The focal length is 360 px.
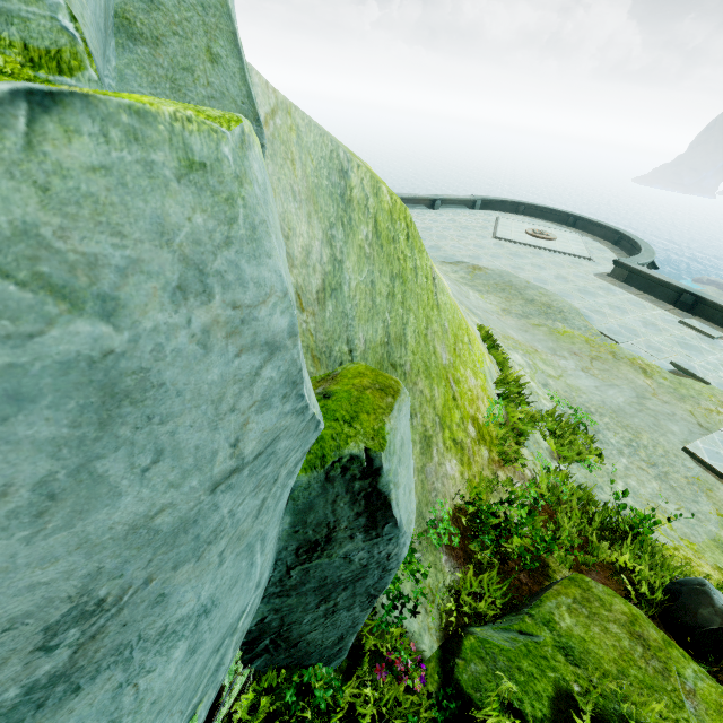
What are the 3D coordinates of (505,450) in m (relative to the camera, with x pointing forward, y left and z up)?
(5.67, -2.26, -1.39)

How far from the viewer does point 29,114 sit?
2.02ft

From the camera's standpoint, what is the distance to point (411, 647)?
148 inches

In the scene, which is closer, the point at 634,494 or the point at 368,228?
the point at 368,228

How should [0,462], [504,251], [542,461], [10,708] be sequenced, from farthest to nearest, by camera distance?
[504,251] > [542,461] > [10,708] > [0,462]

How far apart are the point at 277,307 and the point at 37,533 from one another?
793 mm

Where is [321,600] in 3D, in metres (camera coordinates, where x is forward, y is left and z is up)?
(2.83, 0.31, -1.87)

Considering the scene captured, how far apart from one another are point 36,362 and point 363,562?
260cm

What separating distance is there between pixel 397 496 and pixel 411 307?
2.58m

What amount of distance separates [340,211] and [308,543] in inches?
118

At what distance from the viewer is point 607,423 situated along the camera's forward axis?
8359 millimetres

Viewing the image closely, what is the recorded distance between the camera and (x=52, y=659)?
41.9 inches

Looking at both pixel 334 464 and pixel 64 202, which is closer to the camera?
pixel 64 202

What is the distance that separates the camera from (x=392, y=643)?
382 cm

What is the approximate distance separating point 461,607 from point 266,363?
4.67 meters

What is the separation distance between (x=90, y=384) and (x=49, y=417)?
94mm

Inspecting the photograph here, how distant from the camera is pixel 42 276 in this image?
65 centimetres

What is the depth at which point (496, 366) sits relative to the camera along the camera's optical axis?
7.31 meters

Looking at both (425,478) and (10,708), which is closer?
(10,708)

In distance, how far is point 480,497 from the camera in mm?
4895

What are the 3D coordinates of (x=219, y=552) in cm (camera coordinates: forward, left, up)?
(152, 59, -80)

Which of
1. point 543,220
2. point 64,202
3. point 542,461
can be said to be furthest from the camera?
point 543,220

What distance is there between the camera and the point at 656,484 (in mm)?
7078
